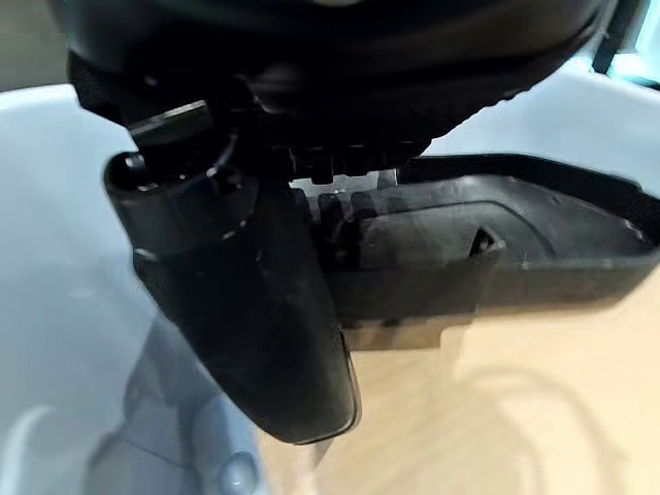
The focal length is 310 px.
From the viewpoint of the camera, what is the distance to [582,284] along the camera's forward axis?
128mm

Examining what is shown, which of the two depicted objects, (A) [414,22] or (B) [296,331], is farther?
(B) [296,331]

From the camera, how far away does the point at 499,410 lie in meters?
0.138

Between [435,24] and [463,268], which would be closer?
[435,24]

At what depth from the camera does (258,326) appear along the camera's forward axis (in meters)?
0.062

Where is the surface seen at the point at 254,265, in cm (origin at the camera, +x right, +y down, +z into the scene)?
(-1.3, 0.2, 5.5)

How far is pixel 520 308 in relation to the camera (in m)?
0.158

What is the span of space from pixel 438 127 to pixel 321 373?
6.1cm

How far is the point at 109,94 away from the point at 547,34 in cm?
6.7

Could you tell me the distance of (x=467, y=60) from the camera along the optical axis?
48 millimetres

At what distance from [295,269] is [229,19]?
0.040m

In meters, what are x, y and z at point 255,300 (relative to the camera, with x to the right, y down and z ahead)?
(-0.014, 0.008, 0.059)

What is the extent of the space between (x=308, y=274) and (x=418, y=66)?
0.041 meters

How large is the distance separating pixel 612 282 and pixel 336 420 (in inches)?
5.14

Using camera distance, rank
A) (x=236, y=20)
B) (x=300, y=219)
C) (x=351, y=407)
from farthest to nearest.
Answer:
(x=351, y=407) > (x=300, y=219) > (x=236, y=20)

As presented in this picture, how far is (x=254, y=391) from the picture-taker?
74mm

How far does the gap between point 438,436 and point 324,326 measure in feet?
0.325

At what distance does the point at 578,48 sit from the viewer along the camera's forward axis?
0.166ft

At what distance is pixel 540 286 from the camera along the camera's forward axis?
0.126m

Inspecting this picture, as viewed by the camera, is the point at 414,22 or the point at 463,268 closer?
the point at 414,22

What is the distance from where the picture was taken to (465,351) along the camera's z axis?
15.5 centimetres

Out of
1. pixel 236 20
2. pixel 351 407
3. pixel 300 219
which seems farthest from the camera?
pixel 351 407

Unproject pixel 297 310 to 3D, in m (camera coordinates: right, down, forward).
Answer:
(-0.006, 0.011, 0.064)
